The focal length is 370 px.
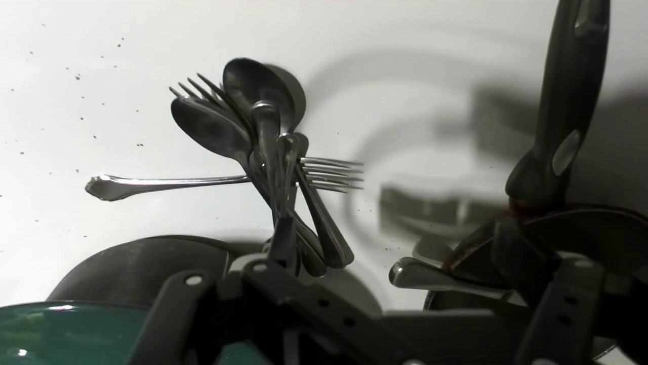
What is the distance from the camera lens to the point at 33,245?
0.905 ft

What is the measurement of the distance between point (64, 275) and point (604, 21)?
0.384 meters

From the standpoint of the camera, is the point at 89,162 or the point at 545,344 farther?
the point at 89,162

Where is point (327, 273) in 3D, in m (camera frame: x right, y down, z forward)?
(0.001, 0.075, 0.315)

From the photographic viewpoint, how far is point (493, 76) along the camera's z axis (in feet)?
0.792

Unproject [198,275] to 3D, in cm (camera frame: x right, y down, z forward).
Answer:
(-3.8, 2.7, 10.9)

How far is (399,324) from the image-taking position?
93mm

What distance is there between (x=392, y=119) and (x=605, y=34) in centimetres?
11.8

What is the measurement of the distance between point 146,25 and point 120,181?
10.8cm

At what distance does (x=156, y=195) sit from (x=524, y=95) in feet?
0.864

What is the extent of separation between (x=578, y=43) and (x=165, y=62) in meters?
0.219

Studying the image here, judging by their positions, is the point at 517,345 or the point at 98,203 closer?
the point at 517,345

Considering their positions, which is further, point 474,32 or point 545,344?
point 474,32

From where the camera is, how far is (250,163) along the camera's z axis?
253mm

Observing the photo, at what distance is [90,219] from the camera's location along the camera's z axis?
0.882 feet

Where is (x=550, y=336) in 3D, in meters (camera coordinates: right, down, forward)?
(0.047, 0.032, 0.078)

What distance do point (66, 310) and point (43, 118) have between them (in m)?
0.118

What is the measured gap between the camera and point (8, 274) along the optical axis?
0.287 m

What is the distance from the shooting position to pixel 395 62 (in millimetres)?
232

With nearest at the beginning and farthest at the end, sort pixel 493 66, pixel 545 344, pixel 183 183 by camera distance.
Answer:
pixel 545 344
pixel 493 66
pixel 183 183

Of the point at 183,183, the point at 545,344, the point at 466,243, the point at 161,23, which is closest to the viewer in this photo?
the point at 545,344

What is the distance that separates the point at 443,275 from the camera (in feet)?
0.867

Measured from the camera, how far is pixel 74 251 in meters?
0.281
